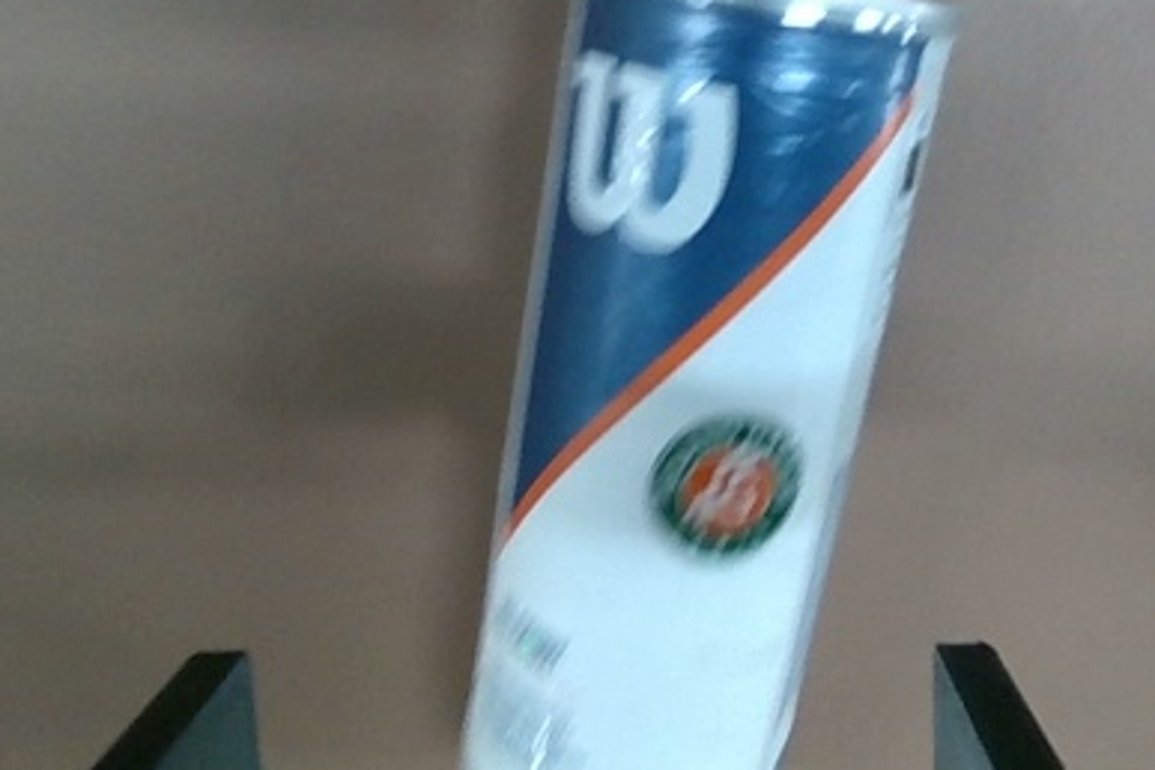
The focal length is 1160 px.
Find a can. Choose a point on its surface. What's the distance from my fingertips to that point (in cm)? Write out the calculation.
Where the fingertips would meet: at (596, 666), depth ≈ 16.4 cm
Can: at (699, 511), depth ≈ 22.2 cm
Ahead = object depth - fingertip depth = 22.2 - 16.4 = 5.8 cm
Right of the fingertips ≈ 1.6 cm
Down from the fingertips ≈ -0.9 cm
Total distance = √(ahead² + right² + down²) = √(5.8² + 1.6² + (-0.9)²) = 6.1 cm
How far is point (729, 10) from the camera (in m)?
0.197
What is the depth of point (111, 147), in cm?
27.5
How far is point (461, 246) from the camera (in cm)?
28.2
